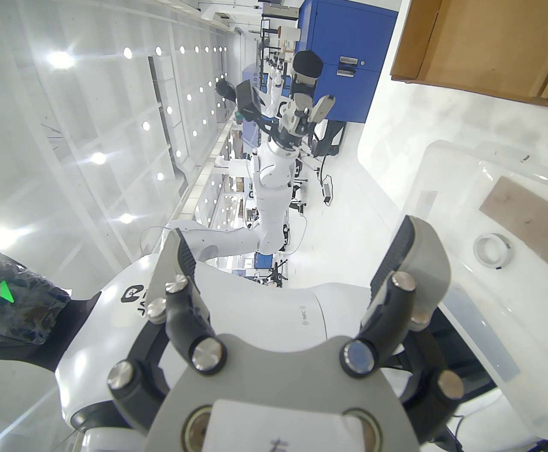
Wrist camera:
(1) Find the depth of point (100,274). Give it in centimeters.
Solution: Roughly 305.0 centimeters from the viewpoint.
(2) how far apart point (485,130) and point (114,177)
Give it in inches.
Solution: Just about 172.6 inches.
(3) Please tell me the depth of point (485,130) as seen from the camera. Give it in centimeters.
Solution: I'd estimate 29.8 centimeters.
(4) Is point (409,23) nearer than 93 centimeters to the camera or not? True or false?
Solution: True.
